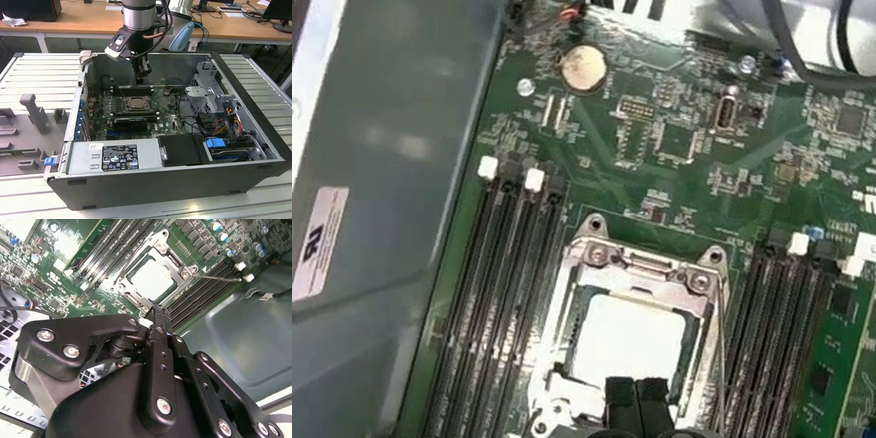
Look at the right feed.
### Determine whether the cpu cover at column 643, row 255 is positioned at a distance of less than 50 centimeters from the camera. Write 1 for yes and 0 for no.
1

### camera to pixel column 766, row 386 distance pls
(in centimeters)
25.2 centimeters

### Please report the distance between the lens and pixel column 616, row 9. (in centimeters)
26.8 centimeters

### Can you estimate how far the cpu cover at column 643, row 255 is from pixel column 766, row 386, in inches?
3.1 inches

